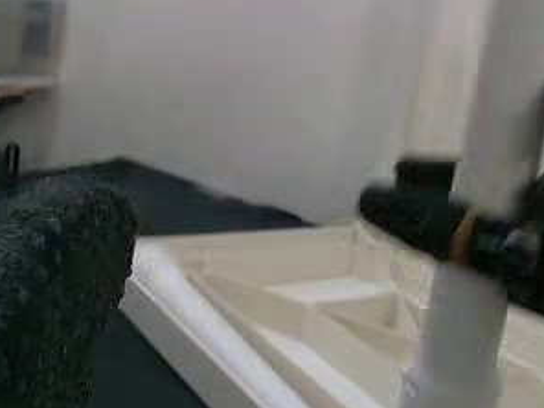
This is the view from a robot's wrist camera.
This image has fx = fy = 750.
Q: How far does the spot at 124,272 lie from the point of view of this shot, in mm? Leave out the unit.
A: 105
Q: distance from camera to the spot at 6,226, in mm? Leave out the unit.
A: 77
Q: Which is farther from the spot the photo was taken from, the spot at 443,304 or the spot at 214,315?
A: spot at 214,315
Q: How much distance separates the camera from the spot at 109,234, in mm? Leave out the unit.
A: 94
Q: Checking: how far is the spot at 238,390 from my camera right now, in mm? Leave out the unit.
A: 504
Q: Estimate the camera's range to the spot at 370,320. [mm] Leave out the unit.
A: 664
